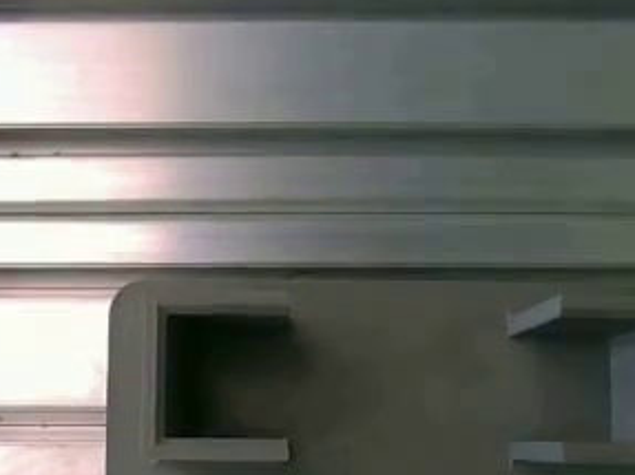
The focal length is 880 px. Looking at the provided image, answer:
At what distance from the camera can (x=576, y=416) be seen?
0.236 metres

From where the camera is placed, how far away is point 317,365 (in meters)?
0.235

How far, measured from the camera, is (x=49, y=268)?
242 mm

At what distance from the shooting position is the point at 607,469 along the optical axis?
234 millimetres

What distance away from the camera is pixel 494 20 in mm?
266

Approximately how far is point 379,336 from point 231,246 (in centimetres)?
4.8

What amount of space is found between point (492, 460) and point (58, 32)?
0.560 ft

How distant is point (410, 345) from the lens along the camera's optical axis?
0.238 m

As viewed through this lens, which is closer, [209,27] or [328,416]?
[328,416]

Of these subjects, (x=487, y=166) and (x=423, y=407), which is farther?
(x=487, y=166)

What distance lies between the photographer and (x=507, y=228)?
253mm

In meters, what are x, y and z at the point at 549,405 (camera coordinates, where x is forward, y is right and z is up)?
(0.236, 0.062, -0.045)

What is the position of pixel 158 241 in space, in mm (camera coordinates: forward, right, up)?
(245, -45, -1)

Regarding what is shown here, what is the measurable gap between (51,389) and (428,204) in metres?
0.117

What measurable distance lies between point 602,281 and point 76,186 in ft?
0.491

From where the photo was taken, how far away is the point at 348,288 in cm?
24.1

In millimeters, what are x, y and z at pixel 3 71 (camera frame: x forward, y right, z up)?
(253, -90, 47)

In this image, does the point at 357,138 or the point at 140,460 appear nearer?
the point at 140,460

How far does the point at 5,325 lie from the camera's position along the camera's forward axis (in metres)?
0.237

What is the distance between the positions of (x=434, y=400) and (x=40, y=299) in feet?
0.366
